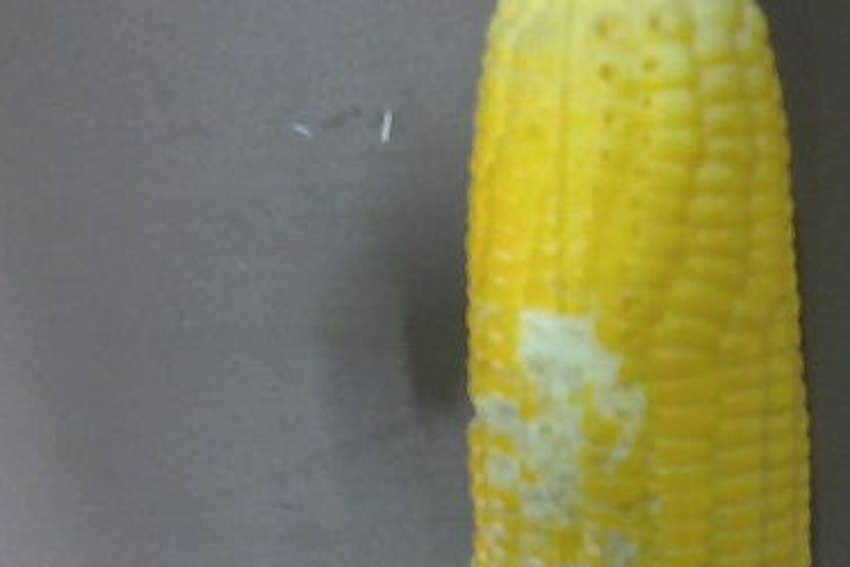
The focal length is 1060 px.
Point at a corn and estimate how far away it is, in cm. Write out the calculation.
Pixel: (641, 565)
Endpoints: (469, 294), (795, 288)
Span in the image = sqrt((795 - 469)**2 + (294 - 288)**2) = 326 px
True span ~ 4.4 cm
Distance = focal length * true span / span in the image = 1060 * 4.4 / 326 = 14.3 cm
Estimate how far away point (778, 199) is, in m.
0.140
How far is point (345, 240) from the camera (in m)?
0.172
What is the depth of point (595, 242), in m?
0.132
